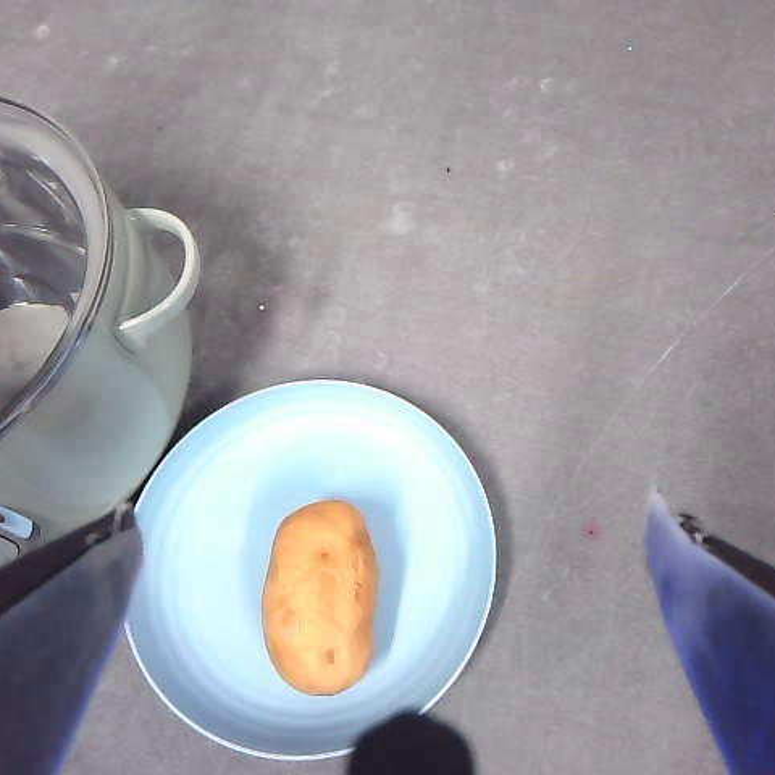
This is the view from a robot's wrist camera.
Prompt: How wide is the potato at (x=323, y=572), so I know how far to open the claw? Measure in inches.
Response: 2.1

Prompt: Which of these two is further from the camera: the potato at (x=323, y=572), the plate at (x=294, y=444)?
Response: plate

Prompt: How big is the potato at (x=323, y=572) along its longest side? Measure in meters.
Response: 0.090

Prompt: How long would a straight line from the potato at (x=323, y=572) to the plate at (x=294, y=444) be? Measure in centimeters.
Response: 10.2

